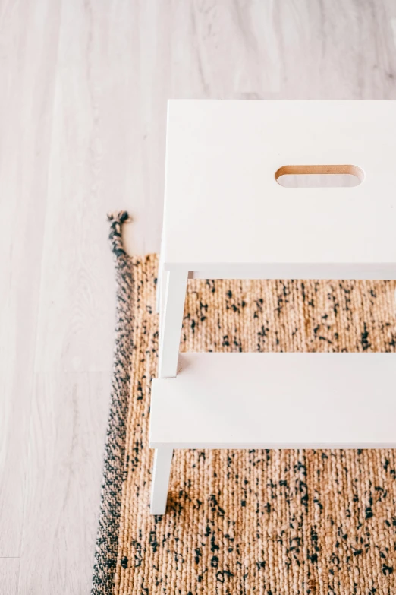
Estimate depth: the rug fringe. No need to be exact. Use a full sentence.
The camera is separated from the rug fringe by 4 feet.
